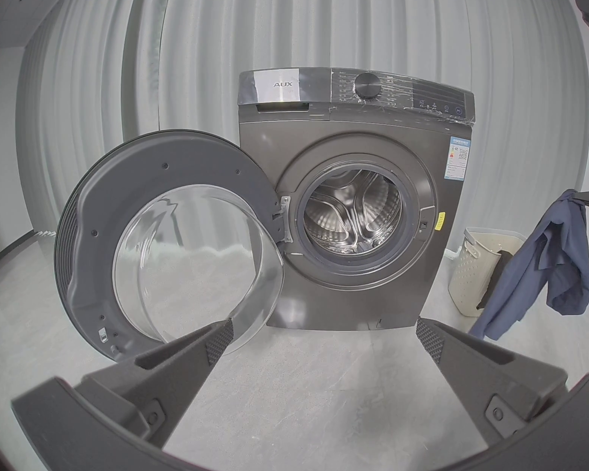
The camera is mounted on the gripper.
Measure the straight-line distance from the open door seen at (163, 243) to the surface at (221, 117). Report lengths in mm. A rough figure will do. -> The segment joining the open door seen at (163, 243) and the surface at (221, 117) has a length of 902 millimetres.
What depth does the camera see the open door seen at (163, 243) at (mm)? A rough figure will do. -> Judging by eye, the open door seen at (163, 243) is 272 millimetres from the camera.
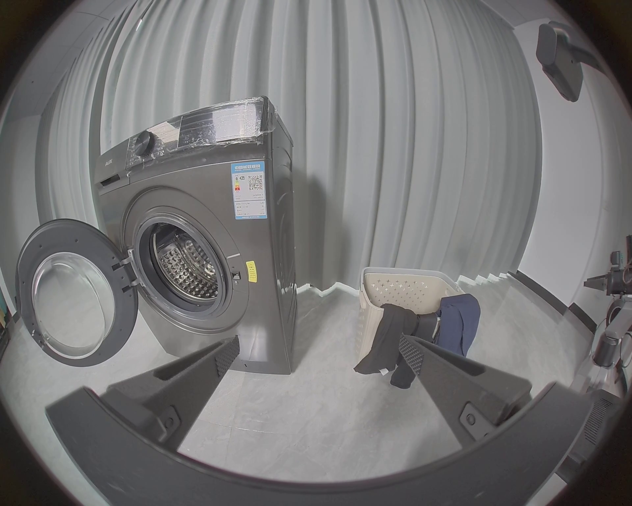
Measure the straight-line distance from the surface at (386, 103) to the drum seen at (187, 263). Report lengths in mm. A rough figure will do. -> The segment joining the surface at (386, 103) and the drum seen at (187, 263) has a length of 1243 millimetres.
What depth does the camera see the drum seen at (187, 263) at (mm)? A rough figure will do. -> Judging by eye, the drum seen at (187, 263) is 642 millimetres from the camera.
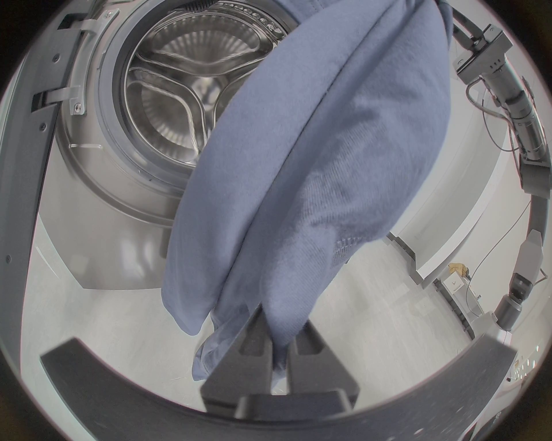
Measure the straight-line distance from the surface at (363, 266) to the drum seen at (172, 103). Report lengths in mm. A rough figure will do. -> The segment joining the surface at (363, 266) and the drum seen at (172, 103) has a length of 1275 millimetres.
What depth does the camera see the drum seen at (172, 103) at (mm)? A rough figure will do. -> Judging by eye, the drum seen at (172, 103) is 288 millimetres from the camera.
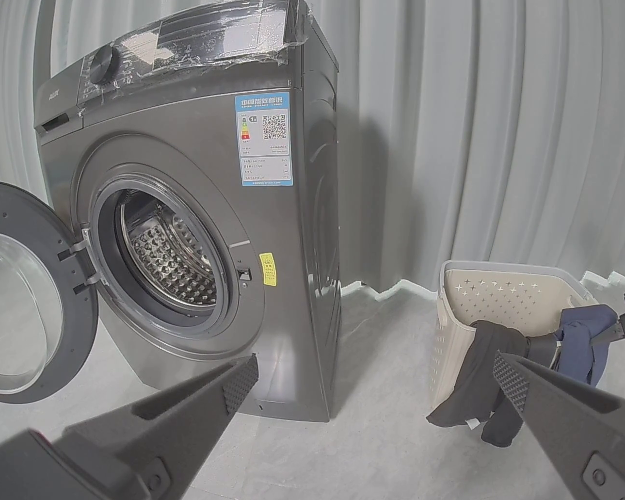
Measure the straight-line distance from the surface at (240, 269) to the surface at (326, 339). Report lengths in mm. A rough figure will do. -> The segment joining the surface at (240, 269) and the surface at (326, 339) has a length of 253 millimetres.
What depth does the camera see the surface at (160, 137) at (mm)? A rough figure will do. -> Judging by eye, the surface at (160, 137) is 314 millimetres from the camera.
